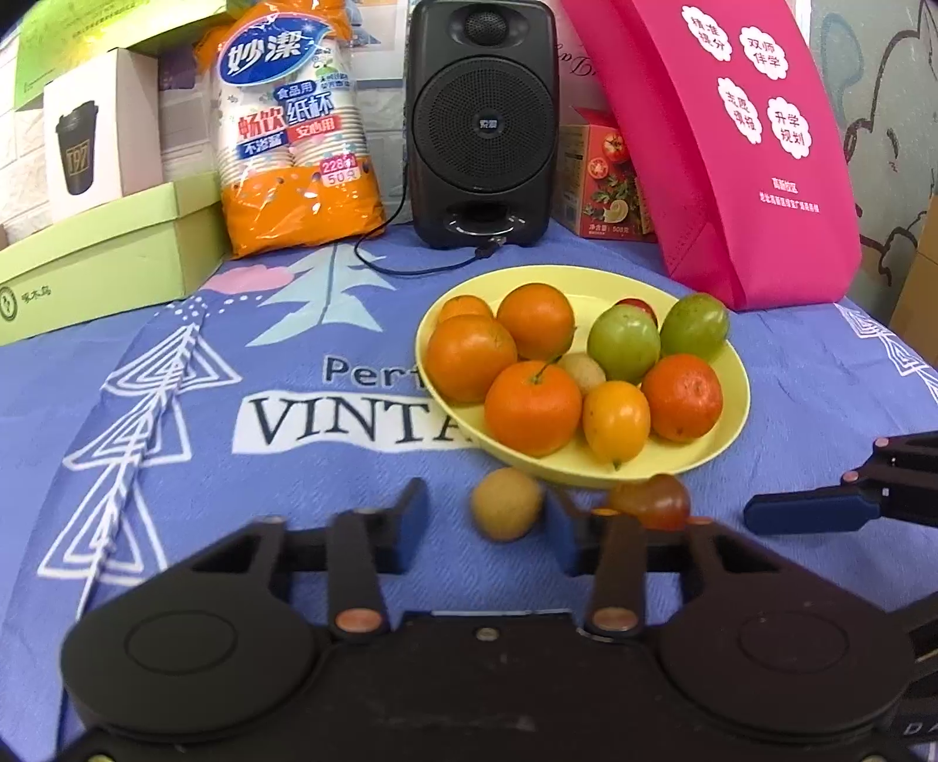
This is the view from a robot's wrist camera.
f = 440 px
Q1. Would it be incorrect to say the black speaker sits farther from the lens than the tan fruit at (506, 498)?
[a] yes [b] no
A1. b

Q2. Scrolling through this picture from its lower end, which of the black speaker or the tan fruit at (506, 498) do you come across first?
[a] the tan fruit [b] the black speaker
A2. a

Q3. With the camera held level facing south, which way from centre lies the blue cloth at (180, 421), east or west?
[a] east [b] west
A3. a

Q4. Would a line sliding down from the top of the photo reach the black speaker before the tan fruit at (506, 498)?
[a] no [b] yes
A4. b

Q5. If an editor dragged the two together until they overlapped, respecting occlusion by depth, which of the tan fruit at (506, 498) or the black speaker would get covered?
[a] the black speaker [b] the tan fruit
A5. a

